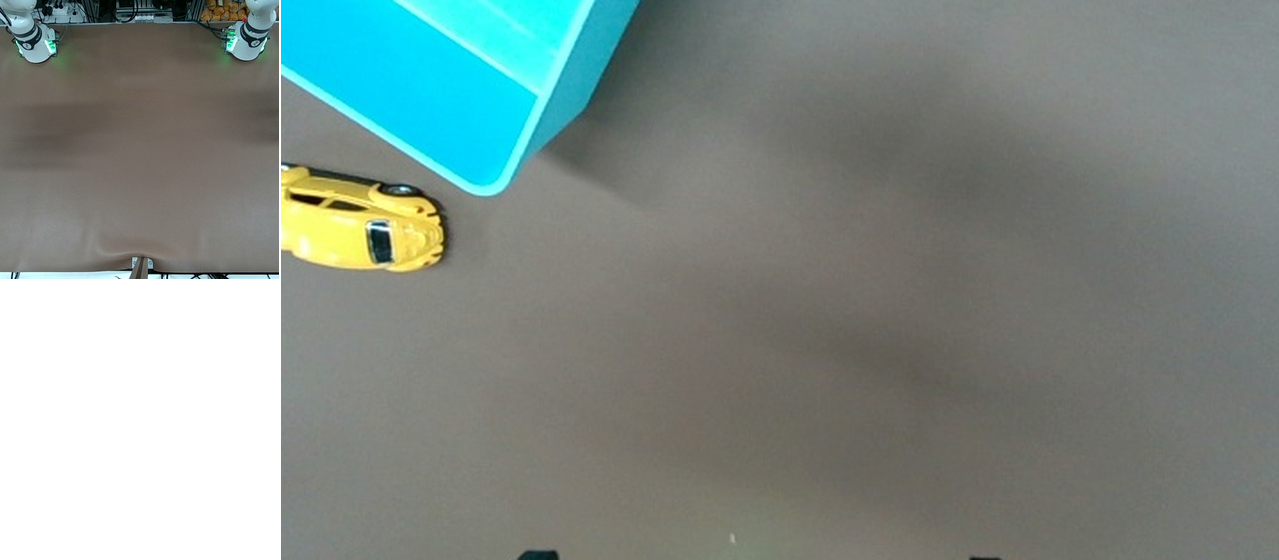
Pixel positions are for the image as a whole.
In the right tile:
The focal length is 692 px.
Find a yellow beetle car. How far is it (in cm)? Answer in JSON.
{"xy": [344, 219], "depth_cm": 36.3}
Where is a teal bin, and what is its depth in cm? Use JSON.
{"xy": [447, 7], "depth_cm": 33.4}
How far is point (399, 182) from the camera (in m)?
0.386
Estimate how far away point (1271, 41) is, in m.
0.314
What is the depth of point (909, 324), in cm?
39.9
